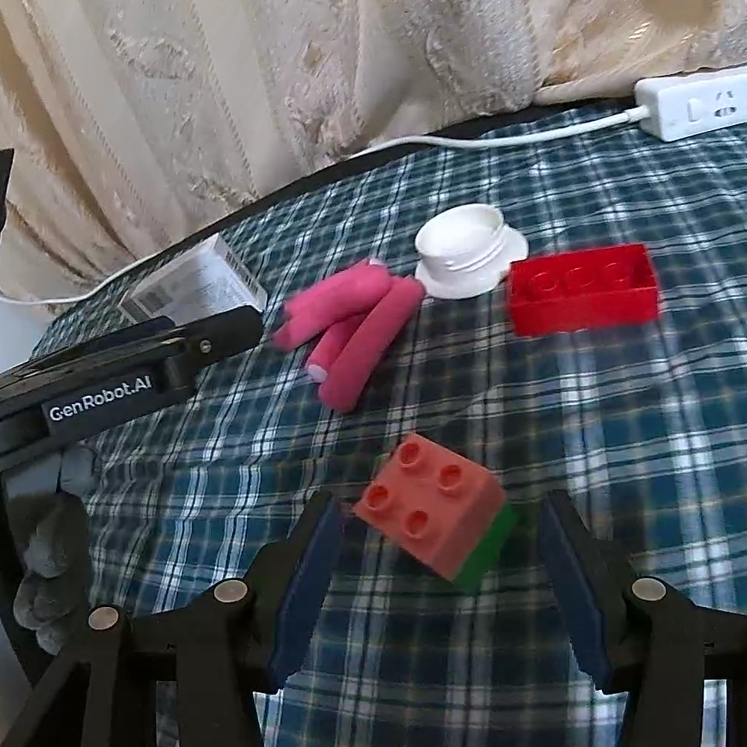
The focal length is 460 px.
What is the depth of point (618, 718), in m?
0.099
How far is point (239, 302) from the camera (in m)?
0.287
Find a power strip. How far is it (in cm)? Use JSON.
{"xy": [703, 102], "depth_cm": 25.2}
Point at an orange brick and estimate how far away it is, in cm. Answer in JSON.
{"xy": [433, 501], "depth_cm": 12.3}
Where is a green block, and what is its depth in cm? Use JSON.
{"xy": [483, 555], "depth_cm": 13.6}
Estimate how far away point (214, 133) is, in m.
0.397
